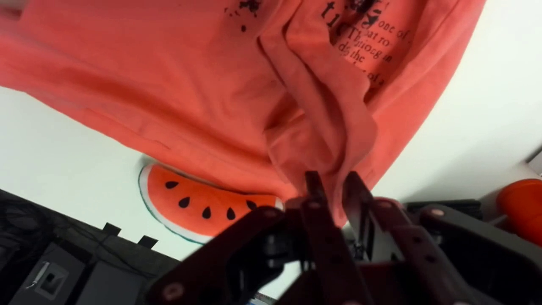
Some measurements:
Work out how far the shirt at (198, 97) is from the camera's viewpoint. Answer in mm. 245 mm
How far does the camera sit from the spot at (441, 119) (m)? 0.261 m
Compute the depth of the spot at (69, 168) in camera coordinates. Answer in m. 0.302 m
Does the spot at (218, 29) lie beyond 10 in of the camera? No
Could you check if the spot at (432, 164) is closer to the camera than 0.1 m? No
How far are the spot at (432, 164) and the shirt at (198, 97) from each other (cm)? 22.1 cm
